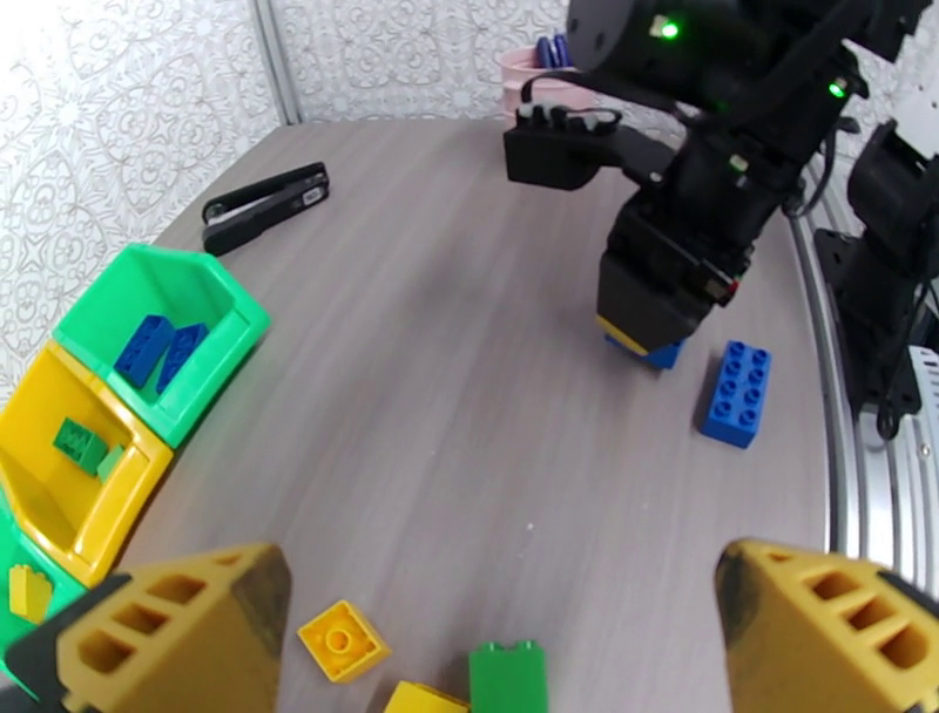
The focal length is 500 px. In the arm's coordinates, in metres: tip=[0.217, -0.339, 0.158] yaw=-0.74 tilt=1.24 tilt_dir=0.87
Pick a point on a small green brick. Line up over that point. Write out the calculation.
Small green brick: at (506, 677)
Where the gripper would land: (525, 647)
Gap right in the image ~ -0.008 m
Gap up in the image ~ -0.014 m
Image right, in the arm's axes = (cos(yaw), sin(yaw)) = (cos(-0.74), sin(-0.74)) = (0.738, -0.674)
Image up, in the arm's axes = (-sin(yaw), cos(yaw)) = (0.674, 0.738)
Move = gap right * image right + gap up * image up = -0.008 * (0.738, -0.674) + (-0.014) * (0.674, 0.738) = (-0.015, -0.005) m
New position = tip + move = (0.217, -0.339) + (-0.015, -0.005) = (0.202, -0.344) m
Length of the move = sqrt((-0.015)**2 + (-0.005)**2) = 0.016 m
Lined up already (within 0.02 m)? 0.016 < 0.02, so yes
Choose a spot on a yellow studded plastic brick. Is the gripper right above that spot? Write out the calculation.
Yellow studded plastic brick: at (340, 637)
Where the gripper would land: (525, 647)
Gap right in the image ~ -0.088 m
Gap up in the image ~ 0.003 m
Image right, in the arm's axes = (cos(yaw), sin(yaw)) = (cos(-0.74), sin(-0.74)) = (0.738, -0.674)
Image up, in the arm's axes = (-sin(yaw), cos(yaw)) = (0.674, 0.738)
Move = gap right * image right + gap up * image up = -0.088 * (0.738, -0.674) + 0.003 * (0.674, 0.738) = (-0.063, 0.062) m
New position = tip + move = (0.217, -0.339) + (-0.063, 0.062) = (0.154, -0.277) m
Length of the move = sqrt((-0.063)**2 + 0.062**2) = 0.088 m
Lined up (within 0.02 m)? 0.088 >= 0.02, so no
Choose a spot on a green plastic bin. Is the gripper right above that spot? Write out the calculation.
Green plastic bin: at (187, 287)
Where the gripper would land: (525, 647)
Gap right in the image ~ -0.257 m
Gap up in the image ~ 0.234 m
Image right, in the arm's axes = (cos(yaw), sin(yaw)) = (cos(-0.74), sin(-0.74)) = (0.738, -0.674)
Image up, in the arm's axes = (-sin(yaw), cos(yaw)) = (0.674, 0.738)
Move = gap right * image right + gap up * image up = -0.257 * (0.738, -0.674) + 0.234 * (0.674, 0.738) = (-0.032, 0.346) m
New position = tip + move = (0.217, -0.339) + (-0.032, 0.346) = (0.185, 0.007) m
Length of the move = sqrt((-0.032)**2 + 0.346**2) = 0.347 m
Lined up (within 0.02 m)? 0.347 >= 0.02, so no
